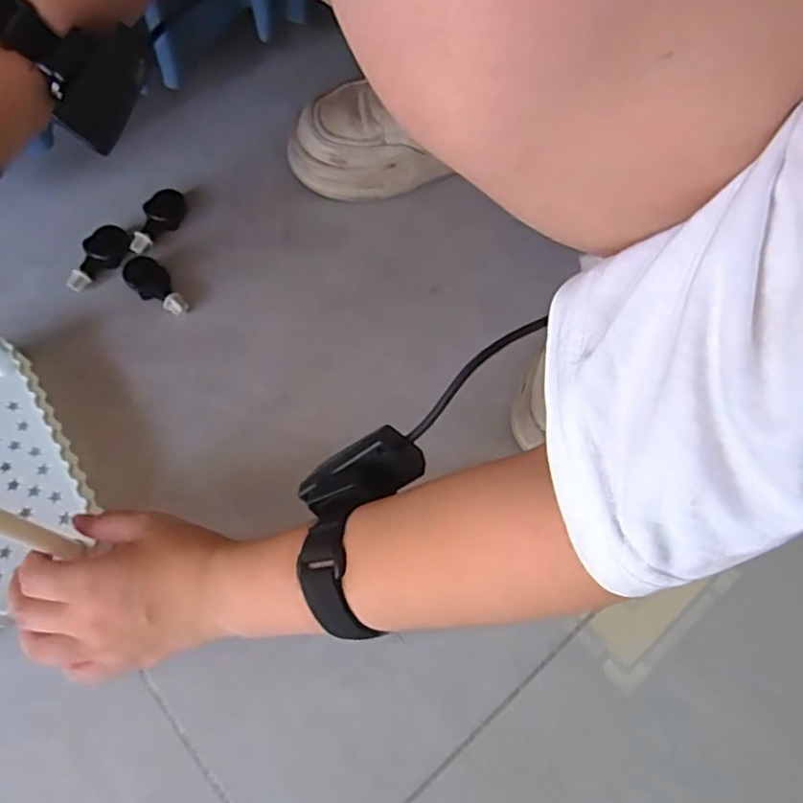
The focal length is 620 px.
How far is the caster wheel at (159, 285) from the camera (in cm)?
50.1
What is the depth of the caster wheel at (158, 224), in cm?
52.9
